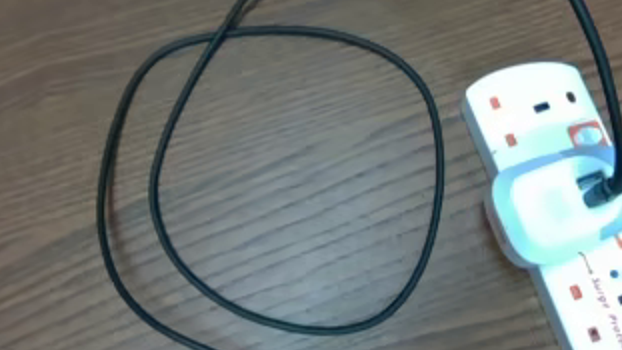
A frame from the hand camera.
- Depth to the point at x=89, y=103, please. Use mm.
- Estimated at 404 mm.
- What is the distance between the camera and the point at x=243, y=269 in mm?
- Somewhere near 373 mm.
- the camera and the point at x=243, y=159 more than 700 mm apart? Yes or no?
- No.
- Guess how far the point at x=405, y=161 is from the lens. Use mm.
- Somewhere near 380 mm.
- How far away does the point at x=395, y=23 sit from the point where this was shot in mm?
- Estimated at 400 mm.
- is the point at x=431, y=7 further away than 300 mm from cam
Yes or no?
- Yes.
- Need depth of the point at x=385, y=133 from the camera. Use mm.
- Estimated at 385 mm.
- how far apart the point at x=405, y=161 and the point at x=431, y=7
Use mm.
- About 99 mm apart.
